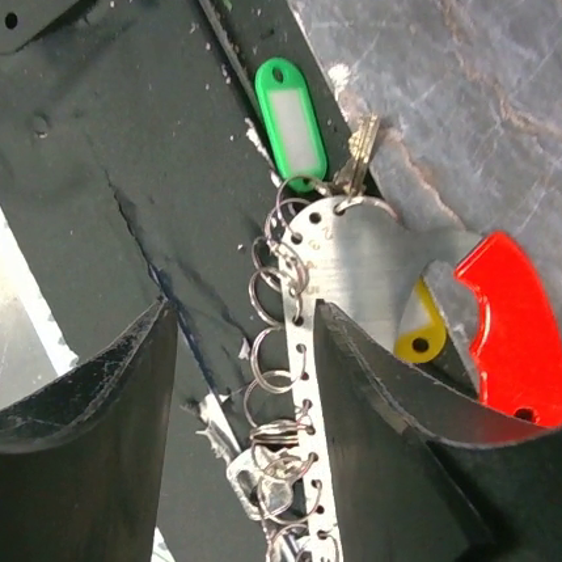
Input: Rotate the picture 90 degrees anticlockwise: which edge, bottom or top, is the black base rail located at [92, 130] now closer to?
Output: Bottom
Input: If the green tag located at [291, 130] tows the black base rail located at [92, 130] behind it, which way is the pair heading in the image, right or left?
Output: Right
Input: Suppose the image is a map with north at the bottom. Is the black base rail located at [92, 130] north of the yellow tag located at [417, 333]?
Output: No
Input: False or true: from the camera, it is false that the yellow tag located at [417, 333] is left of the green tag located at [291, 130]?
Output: True
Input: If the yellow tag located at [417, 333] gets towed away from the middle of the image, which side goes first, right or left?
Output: Right
